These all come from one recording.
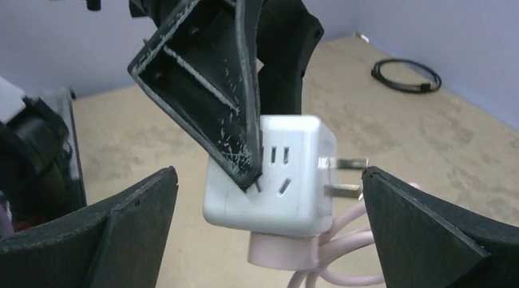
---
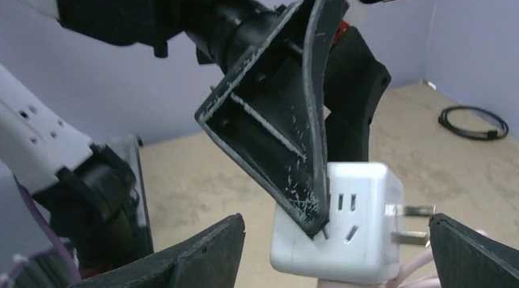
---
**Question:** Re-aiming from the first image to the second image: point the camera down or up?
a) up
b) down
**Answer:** a

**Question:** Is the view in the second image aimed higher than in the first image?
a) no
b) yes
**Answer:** b

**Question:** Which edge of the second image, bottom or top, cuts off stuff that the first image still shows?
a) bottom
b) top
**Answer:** a

